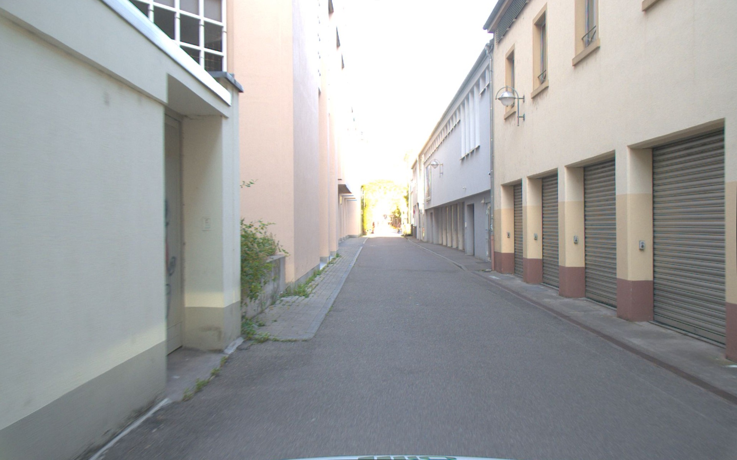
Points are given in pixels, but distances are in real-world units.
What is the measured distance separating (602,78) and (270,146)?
6.73 metres

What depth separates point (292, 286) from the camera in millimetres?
13057

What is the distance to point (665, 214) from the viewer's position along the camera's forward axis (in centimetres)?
1035

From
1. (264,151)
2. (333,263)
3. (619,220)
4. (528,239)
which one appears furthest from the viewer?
(333,263)

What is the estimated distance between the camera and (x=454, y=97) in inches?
1219

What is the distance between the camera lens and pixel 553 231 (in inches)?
643

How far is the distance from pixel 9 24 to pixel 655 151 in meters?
9.95

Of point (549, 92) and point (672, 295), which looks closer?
point (672, 295)

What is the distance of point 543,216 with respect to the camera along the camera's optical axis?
17.3 meters

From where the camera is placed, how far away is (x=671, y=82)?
9073 mm

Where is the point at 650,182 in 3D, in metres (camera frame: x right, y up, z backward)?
(4.70, 0.72, -10.55)

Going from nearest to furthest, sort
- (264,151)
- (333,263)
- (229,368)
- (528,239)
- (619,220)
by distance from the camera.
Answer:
(229,368) → (619,220) → (264,151) → (528,239) → (333,263)

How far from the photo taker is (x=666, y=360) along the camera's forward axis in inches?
295

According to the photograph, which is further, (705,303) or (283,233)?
(283,233)

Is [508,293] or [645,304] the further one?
[508,293]

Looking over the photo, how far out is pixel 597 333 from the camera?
920cm

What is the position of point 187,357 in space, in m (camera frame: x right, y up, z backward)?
(-2.02, -1.36, -6.71)

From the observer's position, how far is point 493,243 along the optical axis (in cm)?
2178

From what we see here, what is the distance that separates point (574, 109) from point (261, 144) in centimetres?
672

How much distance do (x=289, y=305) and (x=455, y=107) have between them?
75.1 feet

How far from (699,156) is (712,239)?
47.0 inches

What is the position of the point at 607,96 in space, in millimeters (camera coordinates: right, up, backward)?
(4325, 2292, -11483)

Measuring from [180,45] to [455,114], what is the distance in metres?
28.3
